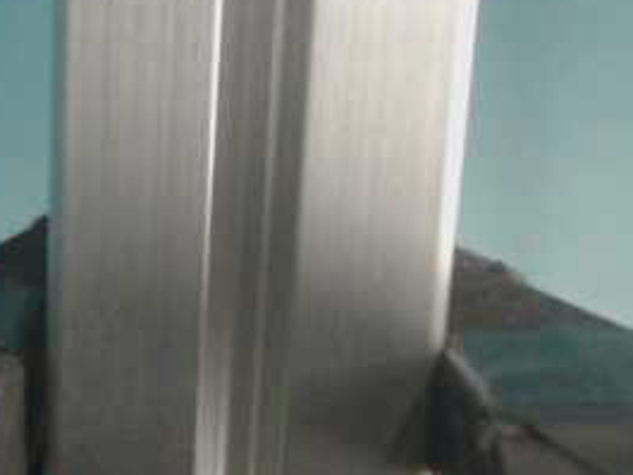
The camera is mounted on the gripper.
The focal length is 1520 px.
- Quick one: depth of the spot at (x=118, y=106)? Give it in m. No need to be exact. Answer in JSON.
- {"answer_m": 0.11}
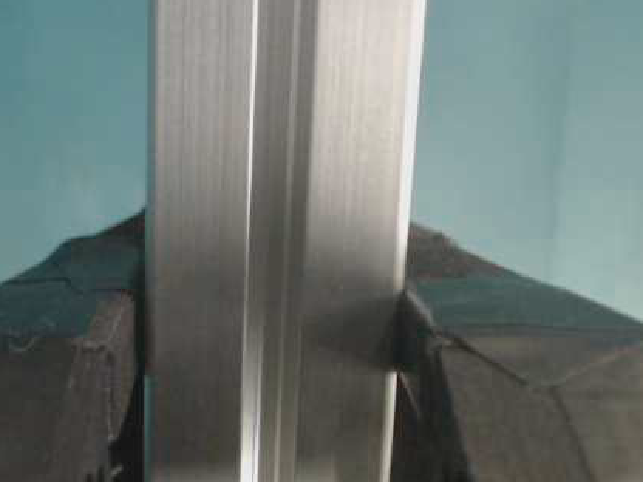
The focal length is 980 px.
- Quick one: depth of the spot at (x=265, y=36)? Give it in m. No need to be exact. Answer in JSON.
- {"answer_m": 0.11}
